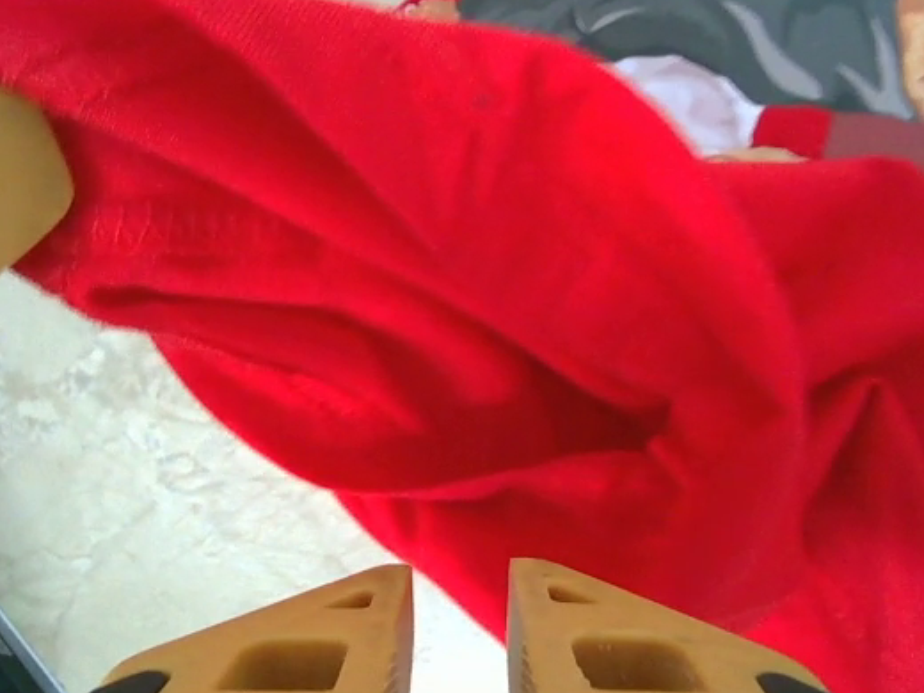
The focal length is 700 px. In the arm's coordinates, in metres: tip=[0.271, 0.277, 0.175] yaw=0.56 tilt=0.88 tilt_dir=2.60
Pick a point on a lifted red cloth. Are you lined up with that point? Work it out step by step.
Lifted red cloth: pixel (516, 276)
Where the gripper would land if lowered vertically: (702, 570)
Error right in the picture ~ 0.006 m (as if seen from straight overhead; perspective puts the point's pixel left of the landing spot)
Error up in the picture ~ 0.047 m
Picture right, in the arm's axes = (cos(yaw), sin(yaw)) = (cos(0.56), sin(0.56)) = (0.847, 0.531)
Picture up, in the arm's axes = (-sin(yaw), cos(yaw)) = (-0.531, 0.847)
Move = error right * picture right + error up * picture up = 0.006 * (0.847, 0.531) + 0.047 * (-0.531, 0.847) = (-0.020, 0.043) m
Target = tip + move = (0.271, 0.277) + (-0.020, 0.043) = (0.251, 0.320) m
Length of the move = sqrt((-0.020)**2 + 0.043**2) = 0.047 m
Lined up (within 0.02 m)? 0.047 >= 0.02, so no
